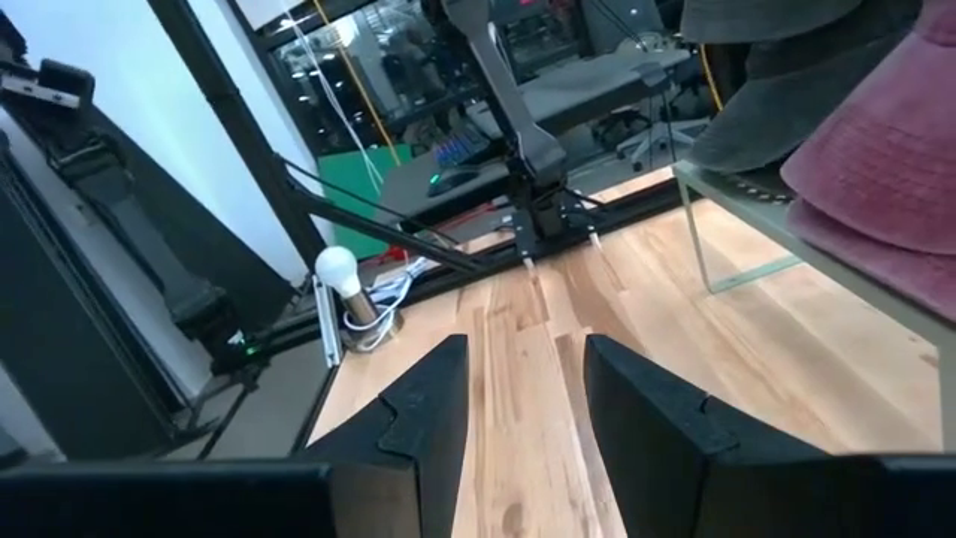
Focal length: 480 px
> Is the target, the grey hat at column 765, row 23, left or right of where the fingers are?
right
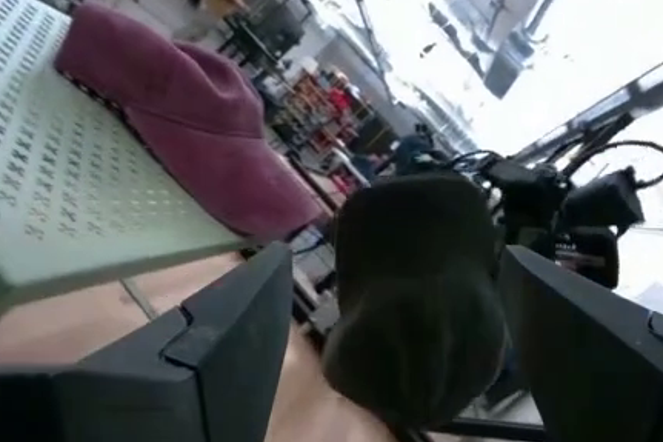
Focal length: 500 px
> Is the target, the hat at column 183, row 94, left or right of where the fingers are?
left
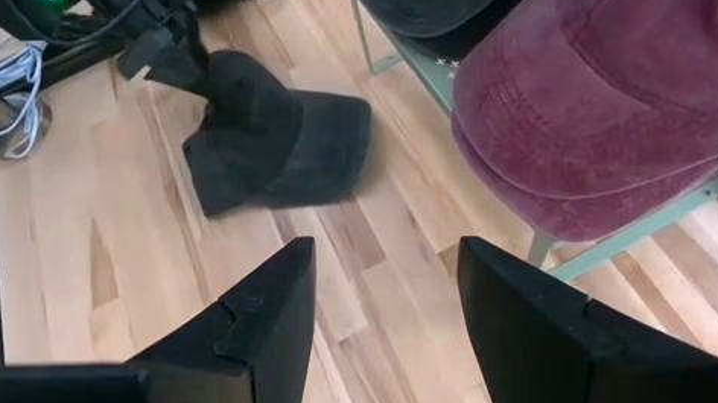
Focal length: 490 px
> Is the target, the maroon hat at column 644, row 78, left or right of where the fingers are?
right
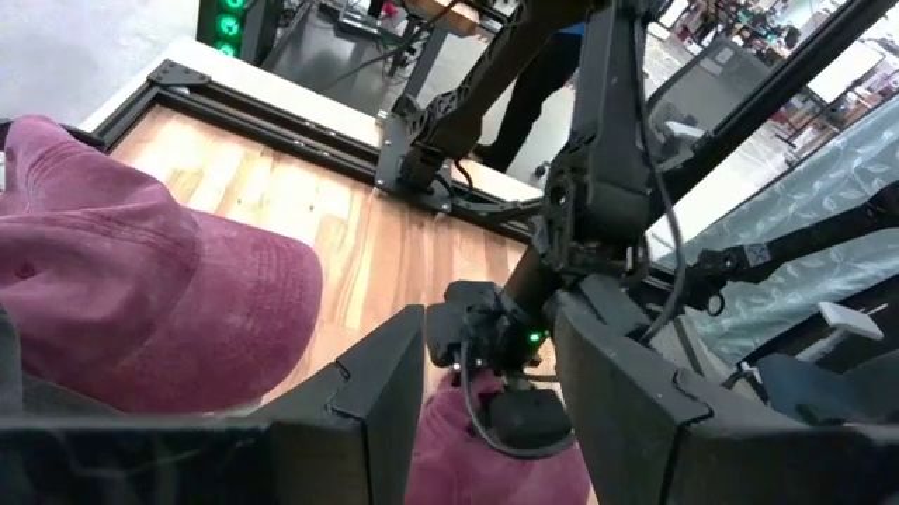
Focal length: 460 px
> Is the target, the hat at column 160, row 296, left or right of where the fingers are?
left
